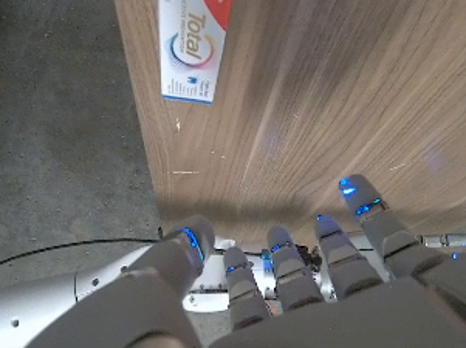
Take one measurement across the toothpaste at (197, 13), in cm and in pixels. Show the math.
Actual size ≈ 3.5 cm
Edge pixels: (158, 13), (228, 13)
Apparent size = 228 - 158 = 70 px
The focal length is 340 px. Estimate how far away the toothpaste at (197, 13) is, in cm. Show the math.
Distance from the camera = focal length * actual size / apparent size = 340 * 3.5 / 70 = 17.0 cm
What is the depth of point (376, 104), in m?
0.272
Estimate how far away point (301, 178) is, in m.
0.393
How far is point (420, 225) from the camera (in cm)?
52.1
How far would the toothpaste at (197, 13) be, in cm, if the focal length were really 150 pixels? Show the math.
Distance from the camera = focal length * actual size / apparent size = 150 * 3.5 / 70 = 7.5 cm
